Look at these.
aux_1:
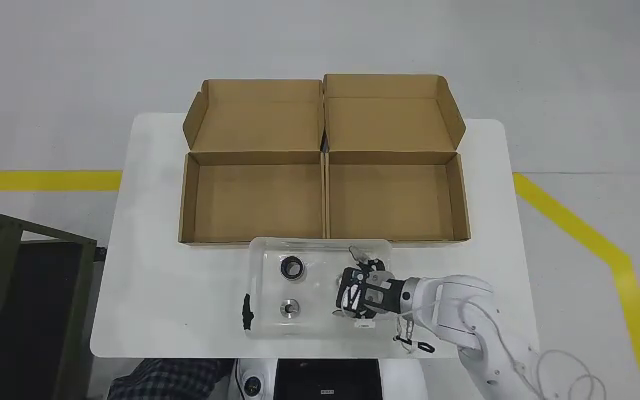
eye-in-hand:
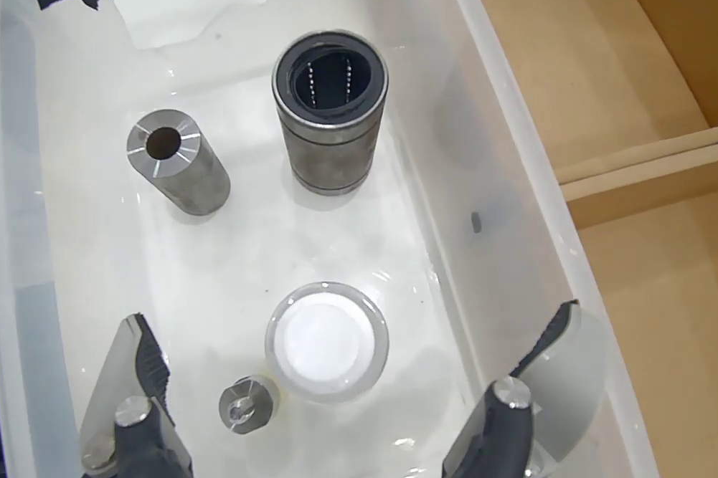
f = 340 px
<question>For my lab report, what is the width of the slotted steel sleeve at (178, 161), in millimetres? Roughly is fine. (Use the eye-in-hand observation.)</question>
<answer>34 millimetres</answer>
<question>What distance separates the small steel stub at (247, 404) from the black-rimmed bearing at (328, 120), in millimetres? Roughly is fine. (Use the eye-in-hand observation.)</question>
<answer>129 millimetres</answer>
